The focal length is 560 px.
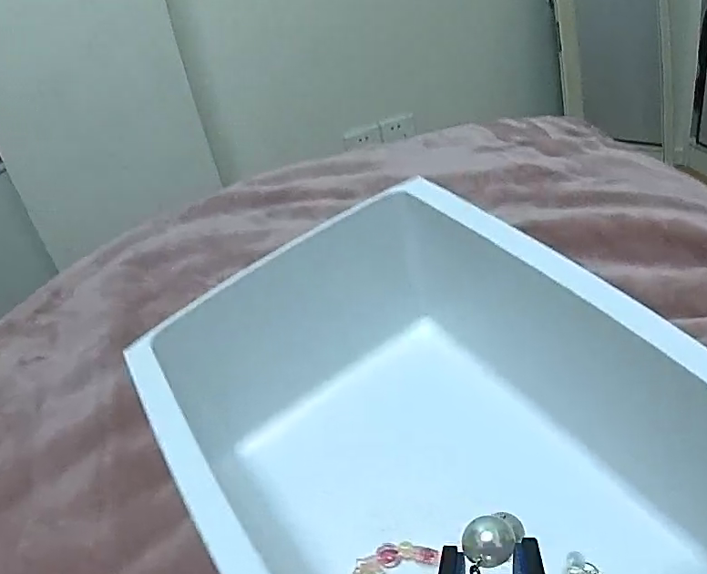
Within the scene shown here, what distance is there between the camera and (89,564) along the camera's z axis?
11.14 inches

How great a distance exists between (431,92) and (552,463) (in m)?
1.156

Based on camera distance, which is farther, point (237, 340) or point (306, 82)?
point (306, 82)

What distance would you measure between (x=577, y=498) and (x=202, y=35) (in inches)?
42.51

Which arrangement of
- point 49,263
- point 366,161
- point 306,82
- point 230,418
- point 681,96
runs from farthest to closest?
point 681,96
point 49,263
point 306,82
point 366,161
point 230,418

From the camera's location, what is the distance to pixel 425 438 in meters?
0.295

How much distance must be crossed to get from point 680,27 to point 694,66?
0.154m

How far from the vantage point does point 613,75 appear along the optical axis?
4.690 feet

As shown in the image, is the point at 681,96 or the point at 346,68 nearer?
the point at 346,68

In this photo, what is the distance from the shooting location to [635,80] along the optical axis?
1.409 m

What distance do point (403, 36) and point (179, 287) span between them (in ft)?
3.097

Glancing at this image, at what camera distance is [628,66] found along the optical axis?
1.393m

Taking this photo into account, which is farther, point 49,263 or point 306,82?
point 49,263

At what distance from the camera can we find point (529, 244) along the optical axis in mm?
244

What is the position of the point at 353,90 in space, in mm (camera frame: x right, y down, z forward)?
(-16, -443, 1212)

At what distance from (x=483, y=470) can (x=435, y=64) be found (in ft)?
3.787

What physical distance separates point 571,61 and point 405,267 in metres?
1.142

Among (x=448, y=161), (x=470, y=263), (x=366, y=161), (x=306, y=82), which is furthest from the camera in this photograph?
(x=306, y=82)

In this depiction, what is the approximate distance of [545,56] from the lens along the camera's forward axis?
50.88 inches

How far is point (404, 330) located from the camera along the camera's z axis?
357 millimetres

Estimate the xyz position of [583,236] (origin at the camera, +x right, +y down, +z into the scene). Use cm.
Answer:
(15.3, -3.9, 35.8)

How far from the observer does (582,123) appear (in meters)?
0.569

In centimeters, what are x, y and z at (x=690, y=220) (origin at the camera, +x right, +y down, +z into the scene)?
(22.7, -5.7, 33.8)
